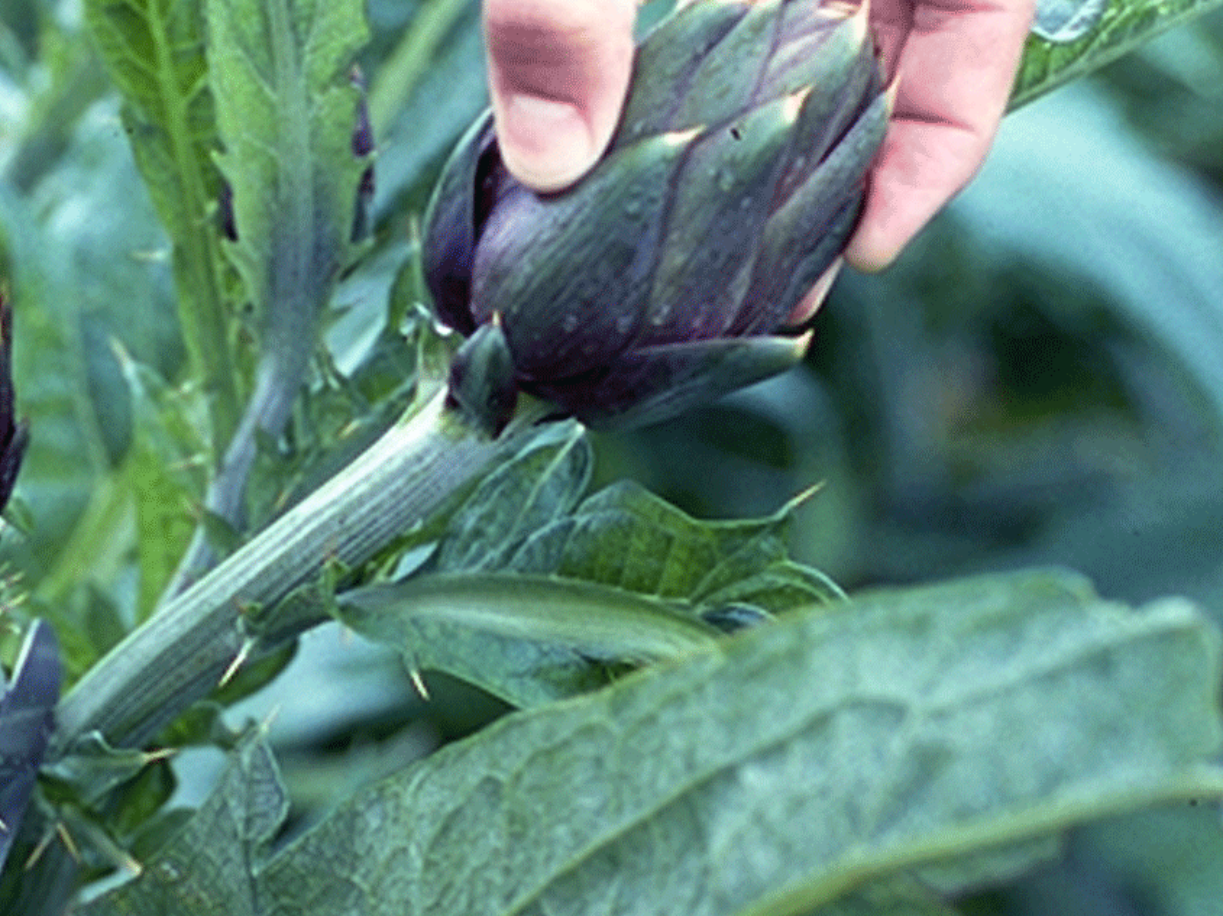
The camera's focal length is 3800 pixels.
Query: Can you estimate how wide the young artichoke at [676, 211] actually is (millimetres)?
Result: 59 mm
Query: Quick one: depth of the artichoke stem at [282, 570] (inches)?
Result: 23 in
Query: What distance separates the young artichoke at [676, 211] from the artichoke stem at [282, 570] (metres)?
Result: 0.08 m
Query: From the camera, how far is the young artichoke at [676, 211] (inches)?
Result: 22 in
